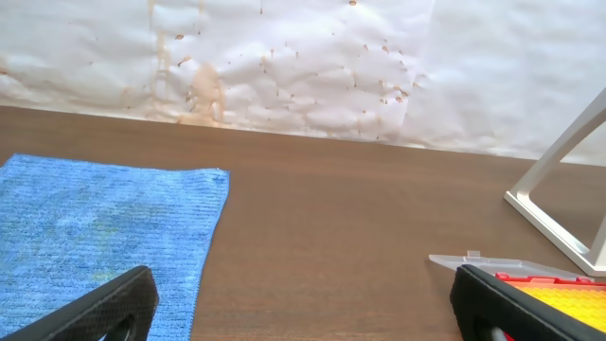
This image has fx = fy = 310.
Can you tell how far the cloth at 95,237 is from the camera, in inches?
about 12.5 in
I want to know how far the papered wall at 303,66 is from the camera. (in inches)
about 22.3 in
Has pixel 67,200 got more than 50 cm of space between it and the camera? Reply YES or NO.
NO
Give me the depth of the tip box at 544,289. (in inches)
about 10.4 in
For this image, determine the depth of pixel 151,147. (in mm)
about 502 mm
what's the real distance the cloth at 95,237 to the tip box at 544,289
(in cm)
about 43.0 cm
